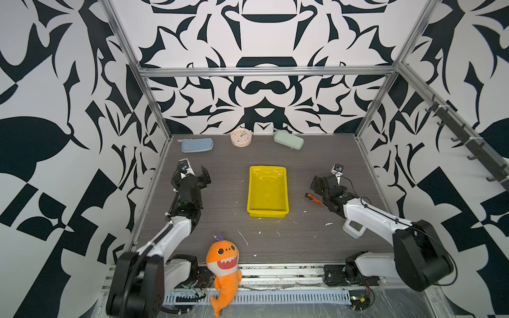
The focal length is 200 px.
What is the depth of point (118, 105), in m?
0.832
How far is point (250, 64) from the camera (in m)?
0.954
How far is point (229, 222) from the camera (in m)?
0.896
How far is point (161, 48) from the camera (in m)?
0.881
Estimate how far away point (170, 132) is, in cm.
127.1
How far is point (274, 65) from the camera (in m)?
0.954
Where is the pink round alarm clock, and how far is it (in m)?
(241, 138), 1.183 m
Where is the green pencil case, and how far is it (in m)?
(283, 137), 1.195 m
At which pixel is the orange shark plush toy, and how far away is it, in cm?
(222, 256), 71.5 cm
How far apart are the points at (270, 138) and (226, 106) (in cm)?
32.0
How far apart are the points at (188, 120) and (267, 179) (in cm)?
59.0
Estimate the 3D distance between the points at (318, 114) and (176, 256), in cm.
99.7
